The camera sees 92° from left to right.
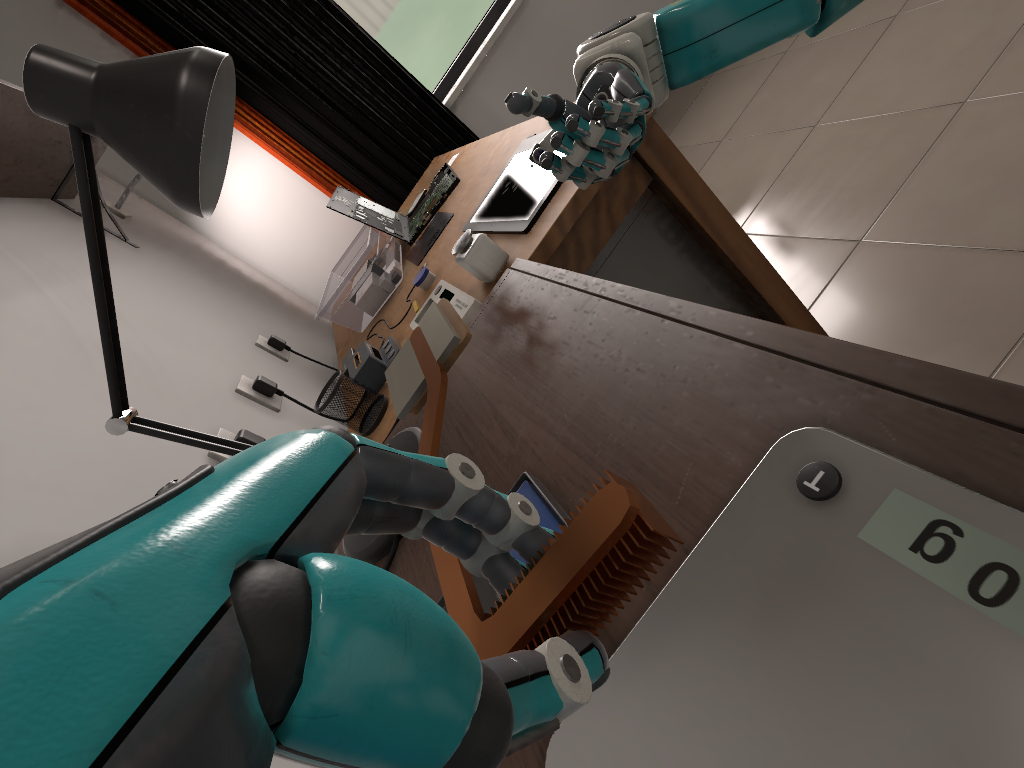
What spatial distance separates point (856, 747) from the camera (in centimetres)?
16.7

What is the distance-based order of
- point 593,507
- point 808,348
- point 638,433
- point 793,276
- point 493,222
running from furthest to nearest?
point 793,276
point 493,222
point 638,433
point 808,348
point 593,507

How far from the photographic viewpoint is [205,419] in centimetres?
74.5

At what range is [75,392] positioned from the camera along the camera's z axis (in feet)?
1.992

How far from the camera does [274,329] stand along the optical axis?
1429 mm

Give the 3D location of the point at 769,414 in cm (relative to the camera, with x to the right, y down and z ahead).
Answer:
(14.2, 1.7, 27.4)

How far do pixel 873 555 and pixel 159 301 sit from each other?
1258mm

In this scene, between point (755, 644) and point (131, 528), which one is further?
point (755, 644)

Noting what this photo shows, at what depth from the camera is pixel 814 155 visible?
4.866 feet

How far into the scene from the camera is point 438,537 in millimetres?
114

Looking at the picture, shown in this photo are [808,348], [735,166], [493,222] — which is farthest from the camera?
[735,166]

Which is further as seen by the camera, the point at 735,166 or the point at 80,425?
the point at 735,166

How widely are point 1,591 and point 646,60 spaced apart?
42.5 cm

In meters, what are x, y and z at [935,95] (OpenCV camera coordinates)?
(1.078, -0.735, 1.265)

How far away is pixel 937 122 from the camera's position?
1.219 meters

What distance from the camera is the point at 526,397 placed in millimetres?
478

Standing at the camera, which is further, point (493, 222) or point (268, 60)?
point (268, 60)

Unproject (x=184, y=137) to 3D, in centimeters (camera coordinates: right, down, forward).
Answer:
(-24.4, -18.4, 37.1)

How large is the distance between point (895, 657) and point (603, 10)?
2.748 metres

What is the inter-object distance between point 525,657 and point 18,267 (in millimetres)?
1090

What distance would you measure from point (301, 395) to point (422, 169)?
4.572ft

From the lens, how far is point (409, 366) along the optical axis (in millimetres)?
207

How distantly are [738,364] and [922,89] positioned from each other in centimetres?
156.8
